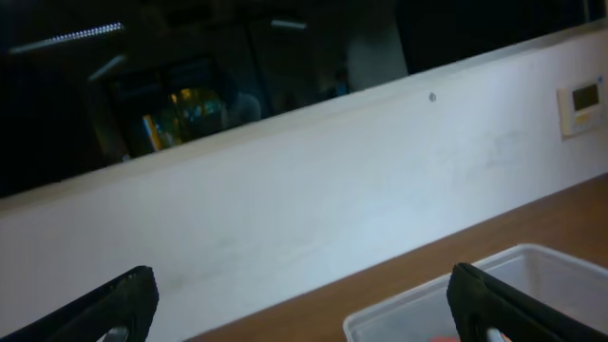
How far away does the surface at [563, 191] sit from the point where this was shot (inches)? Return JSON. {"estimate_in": 31.4}
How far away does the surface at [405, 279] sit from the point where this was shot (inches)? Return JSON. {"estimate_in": 24.8}
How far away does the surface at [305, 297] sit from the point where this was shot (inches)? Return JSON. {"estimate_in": 26.3}
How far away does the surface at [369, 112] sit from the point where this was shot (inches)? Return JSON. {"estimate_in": 26.6}
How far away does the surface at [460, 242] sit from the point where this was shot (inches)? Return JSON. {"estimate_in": 27.7}
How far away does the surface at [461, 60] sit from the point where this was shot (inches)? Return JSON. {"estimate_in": 29.1}
